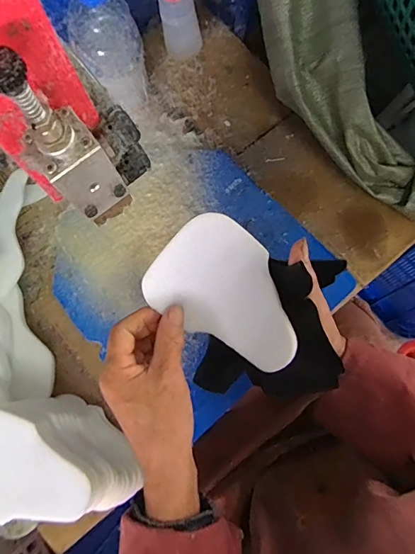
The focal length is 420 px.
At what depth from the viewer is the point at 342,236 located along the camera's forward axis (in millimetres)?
537

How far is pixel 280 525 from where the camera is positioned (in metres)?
0.409

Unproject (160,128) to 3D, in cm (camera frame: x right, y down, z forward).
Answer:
(-6.6, -20.8, 58.6)

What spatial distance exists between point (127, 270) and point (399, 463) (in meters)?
0.364

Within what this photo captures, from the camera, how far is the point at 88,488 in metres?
0.405

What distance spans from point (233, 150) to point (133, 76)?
0.522 feet

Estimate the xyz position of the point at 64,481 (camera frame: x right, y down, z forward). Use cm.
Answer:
(-14.0, 19.9, 40.8)

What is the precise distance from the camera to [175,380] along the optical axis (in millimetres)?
336

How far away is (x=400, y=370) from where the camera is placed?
380mm

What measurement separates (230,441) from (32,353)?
0.898 feet

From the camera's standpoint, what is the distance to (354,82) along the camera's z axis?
452 millimetres

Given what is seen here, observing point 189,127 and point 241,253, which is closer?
point 241,253

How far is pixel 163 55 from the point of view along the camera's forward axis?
0.611 meters

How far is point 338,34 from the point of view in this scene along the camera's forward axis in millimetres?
451

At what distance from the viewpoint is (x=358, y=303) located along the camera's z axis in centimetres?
61.1

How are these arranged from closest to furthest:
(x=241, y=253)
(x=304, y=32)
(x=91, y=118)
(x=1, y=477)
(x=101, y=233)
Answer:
(x=91, y=118), (x=241, y=253), (x=1, y=477), (x=304, y=32), (x=101, y=233)

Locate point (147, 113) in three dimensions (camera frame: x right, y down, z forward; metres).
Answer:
(-0.085, -0.231, 0.591)

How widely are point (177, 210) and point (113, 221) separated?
85 mm

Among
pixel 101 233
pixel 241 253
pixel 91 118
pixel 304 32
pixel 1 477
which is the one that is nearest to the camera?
pixel 91 118

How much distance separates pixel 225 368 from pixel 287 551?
0.161 metres

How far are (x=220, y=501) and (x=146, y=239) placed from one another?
33.7cm

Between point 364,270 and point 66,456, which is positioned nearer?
point 66,456

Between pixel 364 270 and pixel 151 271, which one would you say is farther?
pixel 364 270
